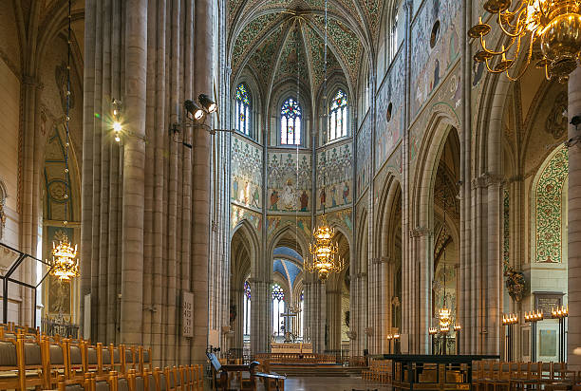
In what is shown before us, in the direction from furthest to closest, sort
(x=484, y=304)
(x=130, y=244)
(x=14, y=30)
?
(x=14, y=30) → (x=484, y=304) → (x=130, y=244)

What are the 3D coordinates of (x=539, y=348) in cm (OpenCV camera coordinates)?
(805, 495, 2212)

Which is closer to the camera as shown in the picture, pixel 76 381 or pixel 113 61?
pixel 76 381

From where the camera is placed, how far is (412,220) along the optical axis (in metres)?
24.5

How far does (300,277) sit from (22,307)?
37.9 m

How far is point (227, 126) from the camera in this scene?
32.3 meters

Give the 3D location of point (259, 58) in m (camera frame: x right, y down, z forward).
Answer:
(-1.80, -8.00, 39.94)

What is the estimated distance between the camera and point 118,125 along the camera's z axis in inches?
496

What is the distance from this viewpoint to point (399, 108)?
26625 mm

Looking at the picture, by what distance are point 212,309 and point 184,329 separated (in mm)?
15129

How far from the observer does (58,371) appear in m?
7.27

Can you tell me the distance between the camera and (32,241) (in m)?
21.9

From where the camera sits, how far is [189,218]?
14.1m

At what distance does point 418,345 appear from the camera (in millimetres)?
23750

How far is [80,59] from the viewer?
25.3 m

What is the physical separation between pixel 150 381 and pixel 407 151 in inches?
765

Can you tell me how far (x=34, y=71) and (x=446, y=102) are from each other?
13.1 metres

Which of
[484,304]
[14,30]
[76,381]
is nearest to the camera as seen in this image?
[76,381]

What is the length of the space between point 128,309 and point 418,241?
46.1 feet

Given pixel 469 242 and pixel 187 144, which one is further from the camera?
pixel 469 242

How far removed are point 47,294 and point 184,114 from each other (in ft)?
48.9

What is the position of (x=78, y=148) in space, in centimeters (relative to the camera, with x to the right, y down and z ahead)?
(-843, -187, 2720)

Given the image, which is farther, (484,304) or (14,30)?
(14,30)
